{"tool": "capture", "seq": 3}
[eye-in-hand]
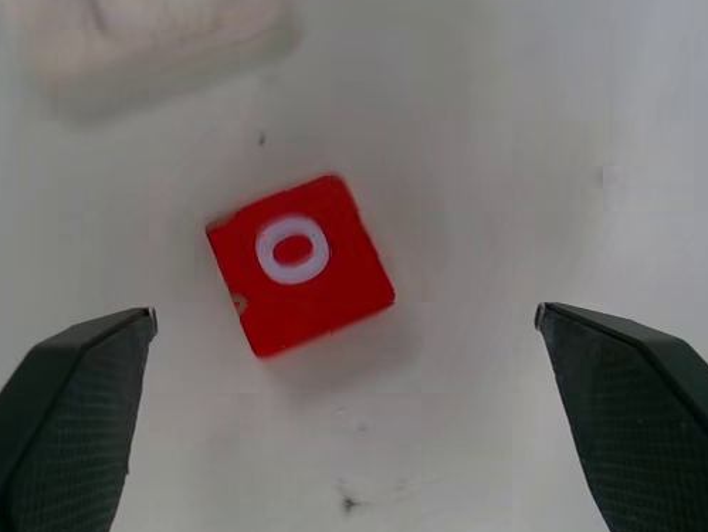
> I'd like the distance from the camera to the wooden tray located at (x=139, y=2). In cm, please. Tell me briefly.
Close to 15.0 centimeters.
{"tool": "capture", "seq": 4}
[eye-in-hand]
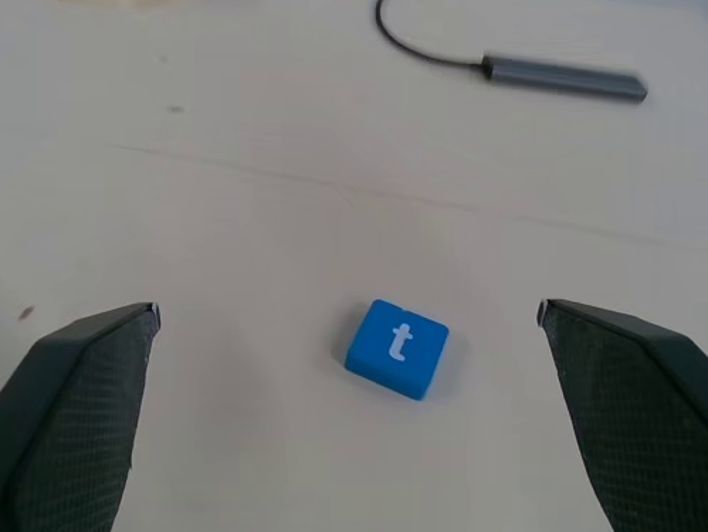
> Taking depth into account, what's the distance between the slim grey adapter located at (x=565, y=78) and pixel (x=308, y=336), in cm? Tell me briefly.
Roughly 29.5 centimeters in a straight line.
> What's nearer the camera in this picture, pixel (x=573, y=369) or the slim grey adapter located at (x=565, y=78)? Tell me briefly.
Pixel (x=573, y=369), it seems.
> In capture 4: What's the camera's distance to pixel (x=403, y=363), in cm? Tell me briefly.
The camera is 21.2 centimeters from pixel (x=403, y=363).
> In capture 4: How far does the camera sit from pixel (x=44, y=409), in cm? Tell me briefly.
Maybe 6.1 centimeters.
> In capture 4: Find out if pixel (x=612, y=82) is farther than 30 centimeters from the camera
yep
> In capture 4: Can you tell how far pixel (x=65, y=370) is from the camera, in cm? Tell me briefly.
The camera is 6.6 centimeters from pixel (x=65, y=370).
